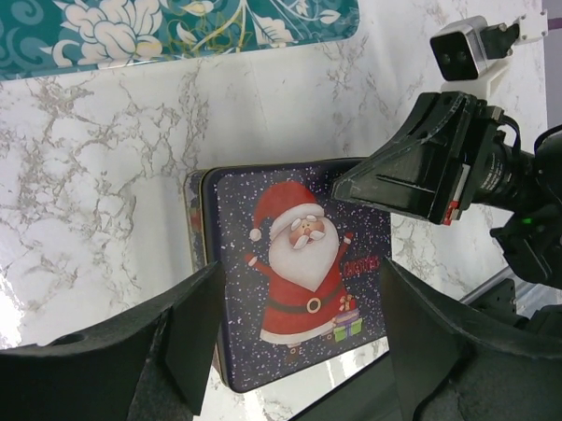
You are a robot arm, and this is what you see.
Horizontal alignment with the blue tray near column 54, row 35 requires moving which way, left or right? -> left
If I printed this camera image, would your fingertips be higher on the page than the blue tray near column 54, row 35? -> no
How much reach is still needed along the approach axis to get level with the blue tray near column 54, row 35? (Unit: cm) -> 16.2cm
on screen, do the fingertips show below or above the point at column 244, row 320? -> above
